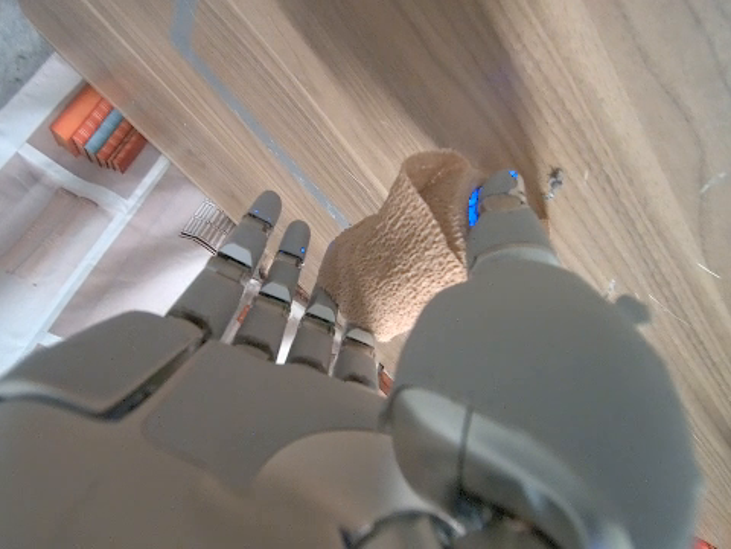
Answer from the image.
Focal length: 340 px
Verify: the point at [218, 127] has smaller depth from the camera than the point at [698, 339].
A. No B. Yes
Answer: A
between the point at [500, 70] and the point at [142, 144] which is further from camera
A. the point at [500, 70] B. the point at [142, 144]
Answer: B
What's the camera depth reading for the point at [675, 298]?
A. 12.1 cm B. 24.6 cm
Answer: B
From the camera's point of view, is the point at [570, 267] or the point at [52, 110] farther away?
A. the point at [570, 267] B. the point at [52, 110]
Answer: B
